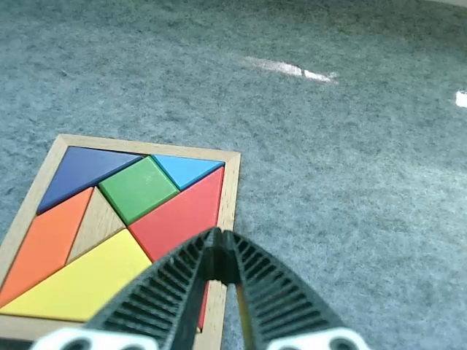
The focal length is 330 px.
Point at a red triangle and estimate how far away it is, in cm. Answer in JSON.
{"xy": [190, 213], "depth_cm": 18.9}
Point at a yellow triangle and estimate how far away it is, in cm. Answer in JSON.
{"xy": [76, 291], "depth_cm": 16.0}
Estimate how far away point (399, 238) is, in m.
0.20
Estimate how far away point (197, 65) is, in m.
0.28
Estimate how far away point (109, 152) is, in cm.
20.9
